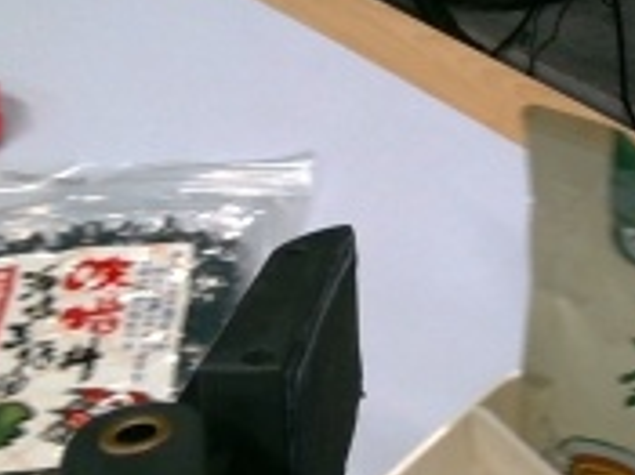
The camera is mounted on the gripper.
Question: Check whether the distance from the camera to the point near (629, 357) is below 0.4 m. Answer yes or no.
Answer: Yes.

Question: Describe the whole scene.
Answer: A black gripper reaches in from the bottom over a pale surface with a wood-coloured edge. On the left is a clear plastic bag with dark contents and a label printed in red and black characters, and on the right is part of an open beige box or carton with printed designs. Dark cables are visible in the top right corner.

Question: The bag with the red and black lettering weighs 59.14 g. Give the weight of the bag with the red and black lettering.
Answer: 59.14 g

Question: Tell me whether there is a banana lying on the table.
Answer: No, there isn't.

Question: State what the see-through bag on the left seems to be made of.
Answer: Clear plastic

